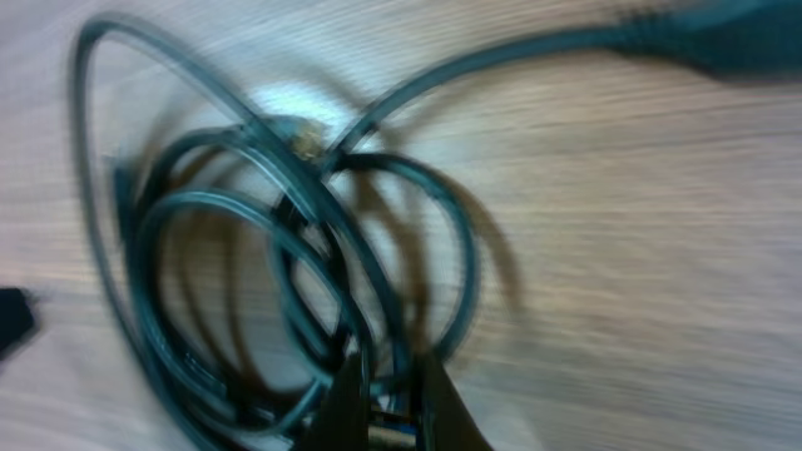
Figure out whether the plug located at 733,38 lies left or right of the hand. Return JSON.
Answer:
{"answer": "right"}
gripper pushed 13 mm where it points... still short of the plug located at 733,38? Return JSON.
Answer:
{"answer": true}
